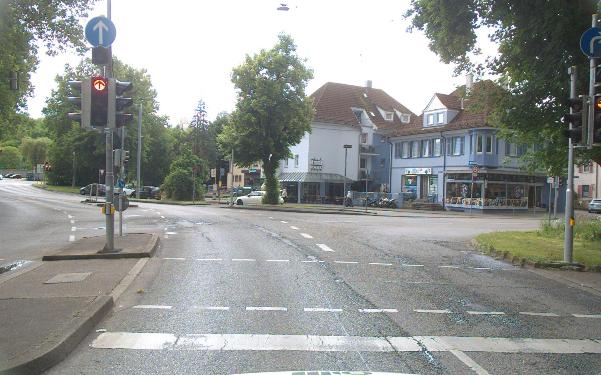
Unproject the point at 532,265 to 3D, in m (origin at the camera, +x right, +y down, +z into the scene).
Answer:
(4.80, 1.63, 10.69)

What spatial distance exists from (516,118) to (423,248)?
453 centimetres

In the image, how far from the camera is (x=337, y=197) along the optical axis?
53.8m

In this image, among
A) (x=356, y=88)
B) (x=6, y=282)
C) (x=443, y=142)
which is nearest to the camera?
(x=6, y=282)

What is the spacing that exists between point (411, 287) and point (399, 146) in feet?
155

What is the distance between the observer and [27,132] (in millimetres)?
52306

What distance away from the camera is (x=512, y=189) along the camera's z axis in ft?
169

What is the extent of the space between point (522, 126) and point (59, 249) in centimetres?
1294

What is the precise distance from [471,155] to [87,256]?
39.6 m

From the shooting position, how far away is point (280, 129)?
36.9 metres

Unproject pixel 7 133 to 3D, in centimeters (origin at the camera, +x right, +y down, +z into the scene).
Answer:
(-3067, -498, 5199)

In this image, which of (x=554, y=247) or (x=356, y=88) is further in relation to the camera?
(x=356, y=88)

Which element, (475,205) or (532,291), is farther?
(475,205)

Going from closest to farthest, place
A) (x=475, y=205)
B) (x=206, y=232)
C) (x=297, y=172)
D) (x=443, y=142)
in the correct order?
1. (x=206, y=232)
2. (x=475, y=205)
3. (x=443, y=142)
4. (x=297, y=172)

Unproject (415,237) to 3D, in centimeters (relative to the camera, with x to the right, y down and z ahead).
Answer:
(370, 170, 1690)

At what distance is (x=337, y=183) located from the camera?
66376 mm

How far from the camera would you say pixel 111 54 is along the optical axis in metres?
10.4

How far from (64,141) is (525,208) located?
67.1m

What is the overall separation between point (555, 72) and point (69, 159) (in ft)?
260

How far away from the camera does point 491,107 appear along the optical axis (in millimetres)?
15548

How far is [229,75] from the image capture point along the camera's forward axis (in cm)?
3530

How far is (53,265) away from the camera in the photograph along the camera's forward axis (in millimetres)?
9508
